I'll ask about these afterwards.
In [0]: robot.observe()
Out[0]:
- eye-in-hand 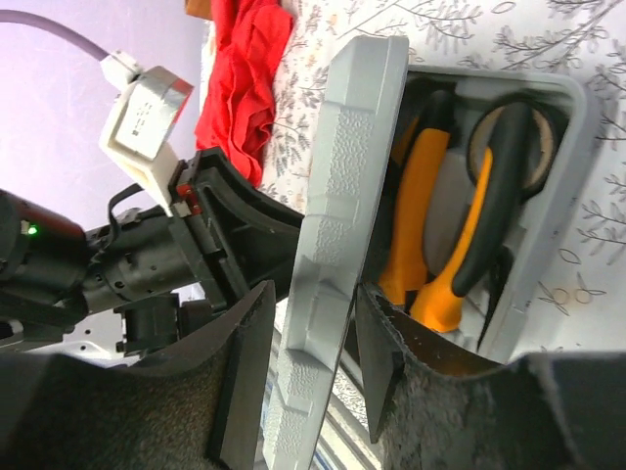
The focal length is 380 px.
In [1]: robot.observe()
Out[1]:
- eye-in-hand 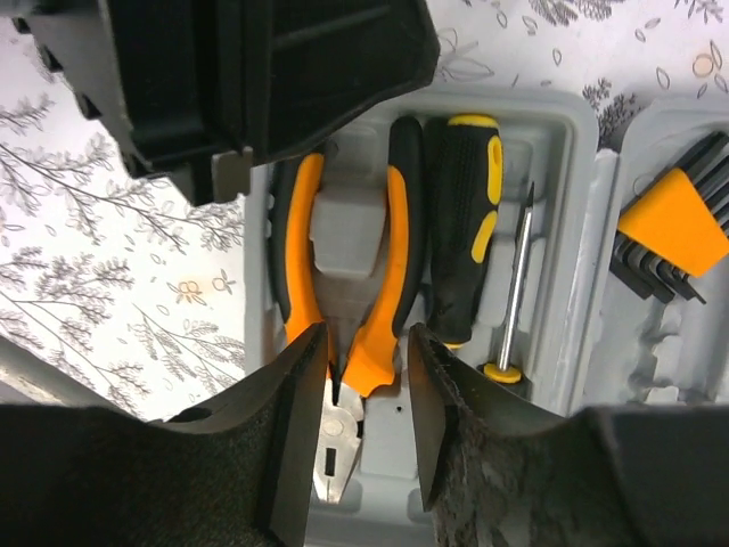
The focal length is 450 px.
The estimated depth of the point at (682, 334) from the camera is 172 millimetres.
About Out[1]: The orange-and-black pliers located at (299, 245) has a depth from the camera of 168 millimetres.
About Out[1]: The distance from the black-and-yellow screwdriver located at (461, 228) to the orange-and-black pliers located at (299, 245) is 60 millimetres.
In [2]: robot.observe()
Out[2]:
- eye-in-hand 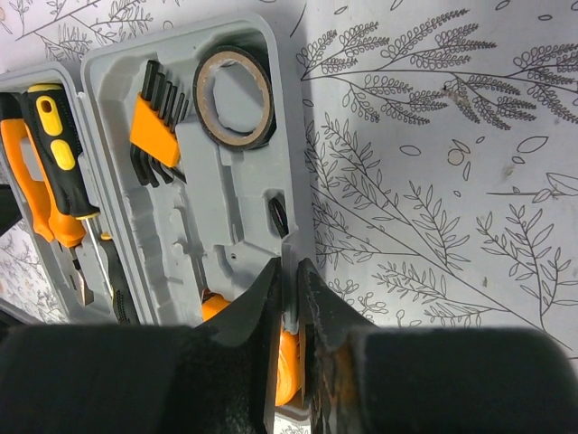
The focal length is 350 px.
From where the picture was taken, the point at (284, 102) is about 137 millimetres away.
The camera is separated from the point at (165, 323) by 233 millimetres.
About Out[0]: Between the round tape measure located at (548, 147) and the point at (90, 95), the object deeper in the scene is the point at (90, 95).
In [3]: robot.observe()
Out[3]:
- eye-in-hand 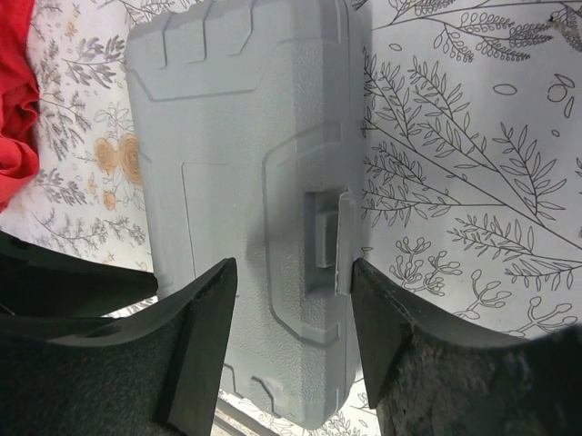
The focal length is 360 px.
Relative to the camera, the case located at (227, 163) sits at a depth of 152 millimetres.
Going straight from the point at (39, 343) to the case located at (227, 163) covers 118 millimetres.
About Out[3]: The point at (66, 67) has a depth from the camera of 293 millimetres.
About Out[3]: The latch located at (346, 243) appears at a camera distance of 137 millimetres.
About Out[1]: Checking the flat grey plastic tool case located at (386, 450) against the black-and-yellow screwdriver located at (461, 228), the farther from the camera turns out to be the flat grey plastic tool case.
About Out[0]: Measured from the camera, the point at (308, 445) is 162 millimetres away.
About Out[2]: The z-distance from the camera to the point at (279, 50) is 132 millimetres.
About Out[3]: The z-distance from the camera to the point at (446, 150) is 149 millimetres.
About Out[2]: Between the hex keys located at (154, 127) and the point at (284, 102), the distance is 78 millimetres.
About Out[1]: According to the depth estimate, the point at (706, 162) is 157 millimetres from the camera.
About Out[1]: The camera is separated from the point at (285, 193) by 166 millimetres.
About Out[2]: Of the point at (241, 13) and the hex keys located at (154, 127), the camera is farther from the hex keys located at (154, 127).
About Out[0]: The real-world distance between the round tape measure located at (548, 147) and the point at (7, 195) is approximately 237 millimetres.
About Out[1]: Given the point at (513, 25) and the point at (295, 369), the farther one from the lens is the point at (513, 25).
